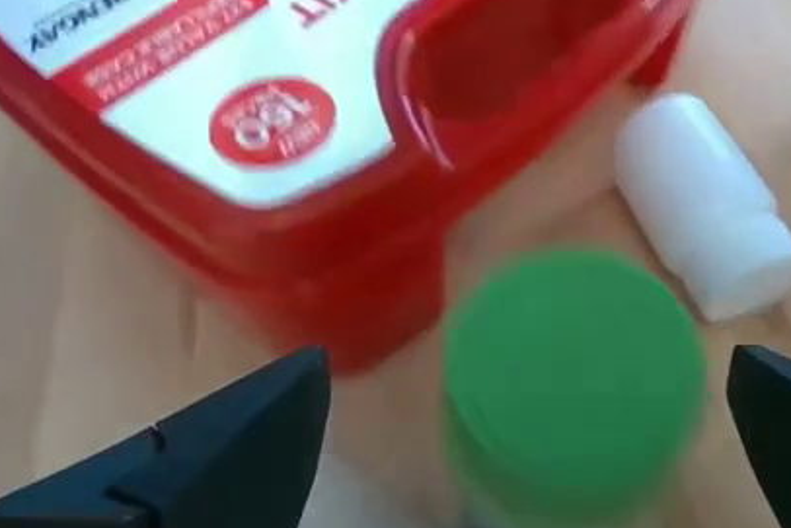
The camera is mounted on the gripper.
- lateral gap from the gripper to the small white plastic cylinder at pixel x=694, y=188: Right by 5 centimetres.
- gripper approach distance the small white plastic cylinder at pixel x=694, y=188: 10 centimetres.
